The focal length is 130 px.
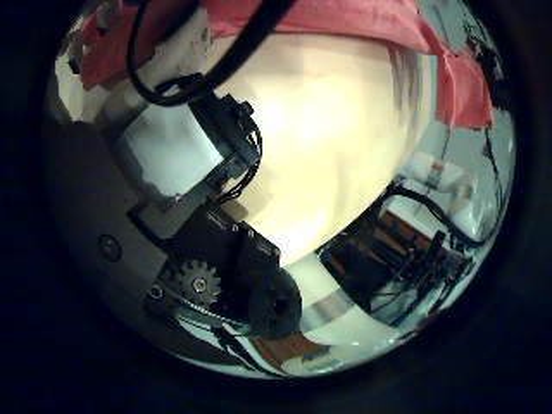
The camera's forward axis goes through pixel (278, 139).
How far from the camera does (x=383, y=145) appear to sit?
15.7 cm

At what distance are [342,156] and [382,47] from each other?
0.145 meters

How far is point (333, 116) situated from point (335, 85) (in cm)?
2.5

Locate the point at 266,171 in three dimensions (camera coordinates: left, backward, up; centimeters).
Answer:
(0.8, -8.7, -2.2)

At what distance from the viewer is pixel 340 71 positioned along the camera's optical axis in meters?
0.091

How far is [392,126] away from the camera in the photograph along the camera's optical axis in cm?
15.8

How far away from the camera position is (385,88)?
126mm

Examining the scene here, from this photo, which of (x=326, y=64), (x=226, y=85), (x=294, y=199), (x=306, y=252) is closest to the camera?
(x=226, y=85)

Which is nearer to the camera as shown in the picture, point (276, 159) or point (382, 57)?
point (276, 159)

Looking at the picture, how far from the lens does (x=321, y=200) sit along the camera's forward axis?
0.407 feet

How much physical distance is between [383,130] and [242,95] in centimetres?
18.0

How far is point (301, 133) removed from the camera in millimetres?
90

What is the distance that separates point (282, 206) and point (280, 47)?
0.117 metres

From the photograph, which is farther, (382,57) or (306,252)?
(306,252)

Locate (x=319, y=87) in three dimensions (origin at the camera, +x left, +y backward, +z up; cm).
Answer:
(-3.0, -8.7, 3.7)

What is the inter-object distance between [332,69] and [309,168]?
79 mm

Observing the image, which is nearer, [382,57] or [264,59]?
[264,59]

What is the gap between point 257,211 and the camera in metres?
0.094

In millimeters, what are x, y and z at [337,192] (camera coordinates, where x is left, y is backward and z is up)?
(-66, -132, -59)

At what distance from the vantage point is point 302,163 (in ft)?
0.323

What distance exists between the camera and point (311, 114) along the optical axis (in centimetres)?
9.0

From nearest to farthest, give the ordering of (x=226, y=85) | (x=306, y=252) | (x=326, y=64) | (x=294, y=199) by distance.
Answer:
1. (x=226, y=85)
2. (x=326, y=64)
3. (x=294, y=199)
4. (x=306, y=252)
